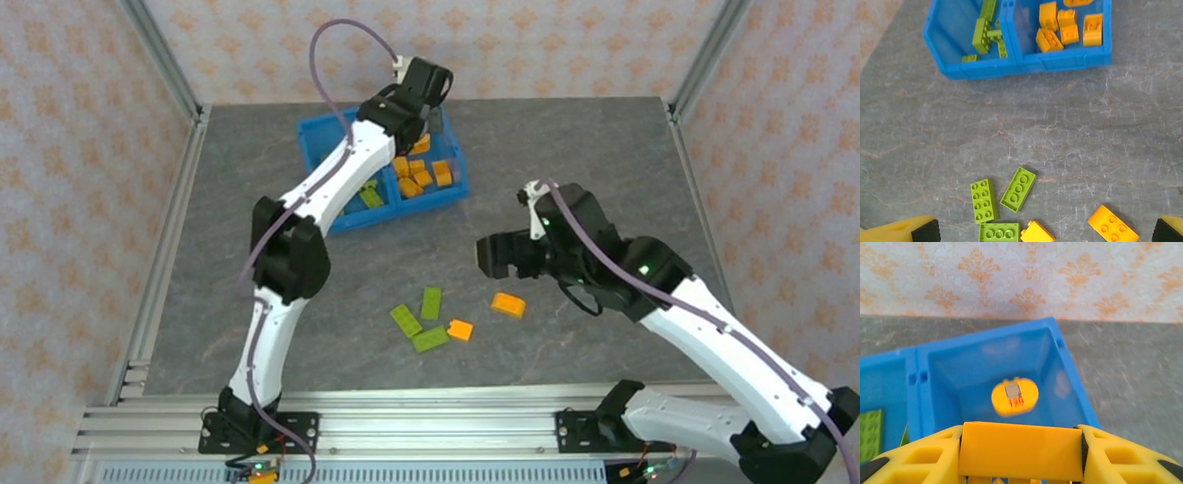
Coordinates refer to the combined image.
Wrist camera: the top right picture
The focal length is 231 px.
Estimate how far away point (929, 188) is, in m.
0.413
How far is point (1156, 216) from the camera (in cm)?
30.6
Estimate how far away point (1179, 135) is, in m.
0.331
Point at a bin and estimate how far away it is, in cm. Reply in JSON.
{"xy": [1025, 61], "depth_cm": 37.7}
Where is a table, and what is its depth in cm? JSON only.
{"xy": [1060, 130], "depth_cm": 38.3}
